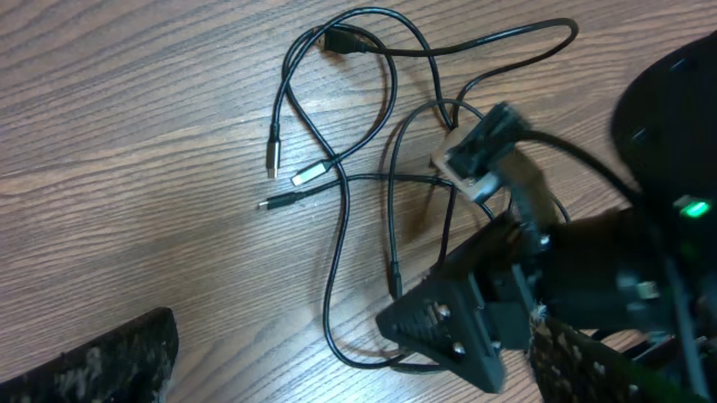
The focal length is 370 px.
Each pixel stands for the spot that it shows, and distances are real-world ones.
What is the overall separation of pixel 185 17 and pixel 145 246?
0.17 m

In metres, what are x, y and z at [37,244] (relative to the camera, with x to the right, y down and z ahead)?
(-0.225, 0.030, 0.251)

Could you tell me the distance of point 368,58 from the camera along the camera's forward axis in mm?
311

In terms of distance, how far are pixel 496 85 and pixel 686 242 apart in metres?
0.25

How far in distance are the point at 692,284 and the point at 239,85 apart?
29.4 cm

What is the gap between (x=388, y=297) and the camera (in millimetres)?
325

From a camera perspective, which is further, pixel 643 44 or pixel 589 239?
pixel 643 44

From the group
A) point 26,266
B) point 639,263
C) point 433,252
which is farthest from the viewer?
point 433,252

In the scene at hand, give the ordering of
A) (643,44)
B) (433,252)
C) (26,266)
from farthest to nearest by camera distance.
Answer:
(643,44), (433,252), (26,266)

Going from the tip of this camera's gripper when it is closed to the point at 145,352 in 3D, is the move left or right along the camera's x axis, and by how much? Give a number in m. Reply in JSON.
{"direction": "left", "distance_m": 0.047}

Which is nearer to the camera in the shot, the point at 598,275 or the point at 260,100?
the point at 598,275

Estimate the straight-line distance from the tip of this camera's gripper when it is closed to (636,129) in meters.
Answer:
0.11

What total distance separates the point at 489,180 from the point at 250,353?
23.0 cm

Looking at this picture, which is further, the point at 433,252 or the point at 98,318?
the point at 433,252

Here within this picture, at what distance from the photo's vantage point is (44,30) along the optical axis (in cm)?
24.7

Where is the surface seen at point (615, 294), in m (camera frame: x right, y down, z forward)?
(0.114, 0.041, 0.161)

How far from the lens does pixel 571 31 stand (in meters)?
0.37

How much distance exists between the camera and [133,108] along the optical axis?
0.865ft

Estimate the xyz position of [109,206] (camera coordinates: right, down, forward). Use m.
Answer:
(-0.182, 0.003, 0.262)

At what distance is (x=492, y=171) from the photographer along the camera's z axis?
0.619ft

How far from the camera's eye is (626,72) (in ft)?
1.28

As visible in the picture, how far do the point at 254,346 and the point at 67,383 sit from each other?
0.830 ft

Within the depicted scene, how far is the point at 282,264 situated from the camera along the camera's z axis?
0.30 metres

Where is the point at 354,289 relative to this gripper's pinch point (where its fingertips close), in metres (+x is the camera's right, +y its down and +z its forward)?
(-0.004, 0.042, 0.221)

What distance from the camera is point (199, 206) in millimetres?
279

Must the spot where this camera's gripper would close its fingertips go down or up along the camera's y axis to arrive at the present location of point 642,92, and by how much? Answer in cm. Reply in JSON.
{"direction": "up", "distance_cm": 7.0}

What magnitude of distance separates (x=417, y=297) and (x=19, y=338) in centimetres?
27.6
